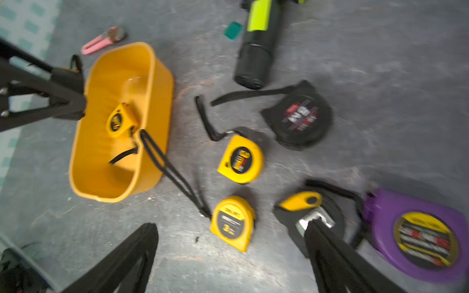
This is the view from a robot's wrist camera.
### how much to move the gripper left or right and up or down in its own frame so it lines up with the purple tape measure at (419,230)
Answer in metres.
right: 0.169m, down: 0.044m

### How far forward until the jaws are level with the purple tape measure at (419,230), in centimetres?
around 3.8cm

